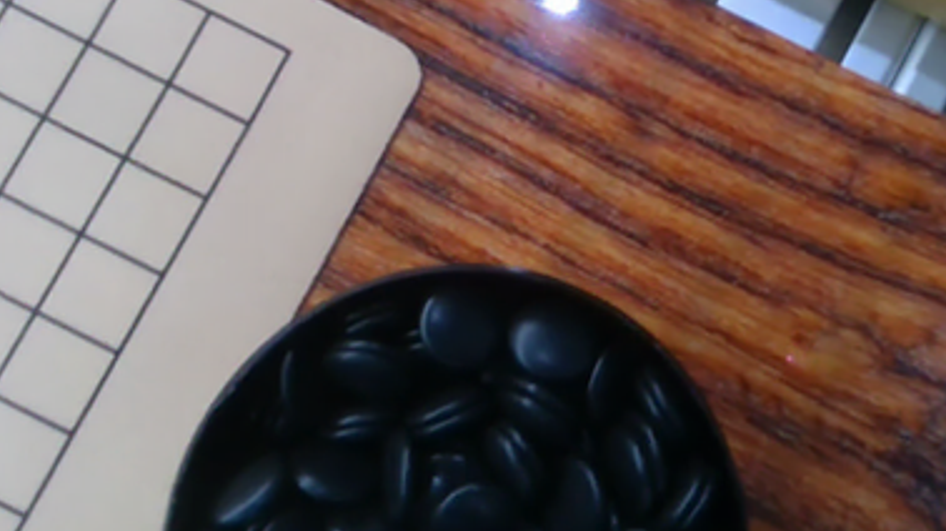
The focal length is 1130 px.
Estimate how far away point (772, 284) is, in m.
0.31
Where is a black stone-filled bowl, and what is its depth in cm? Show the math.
Location: (461, 412)
Opposite edges: (181, 471), (705, 404)
Size in pixels = sqrt((705 - 181)**2 + (471 - 404)**2) = 528 px
Actual size ~ 11.7 cm
Depth = focal length * actual size / size in pixels = 1130 * 11.7 / 528 = 25.0 cm
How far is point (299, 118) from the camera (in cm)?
30.6
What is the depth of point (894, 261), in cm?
31.6
